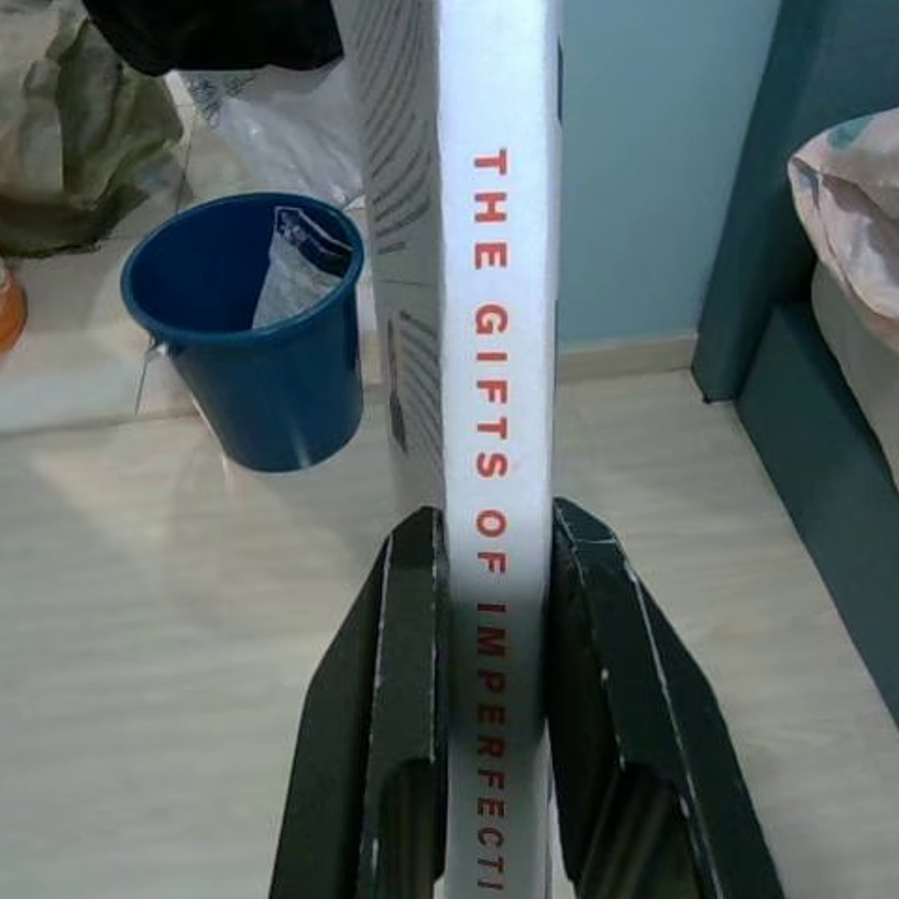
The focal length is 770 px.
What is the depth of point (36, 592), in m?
0.93
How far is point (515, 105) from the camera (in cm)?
7.6
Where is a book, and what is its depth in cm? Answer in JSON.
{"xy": [456, 75], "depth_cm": 7.5}
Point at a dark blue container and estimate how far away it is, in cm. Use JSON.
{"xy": [276, 388], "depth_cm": 90.6}
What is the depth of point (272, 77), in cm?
102.7
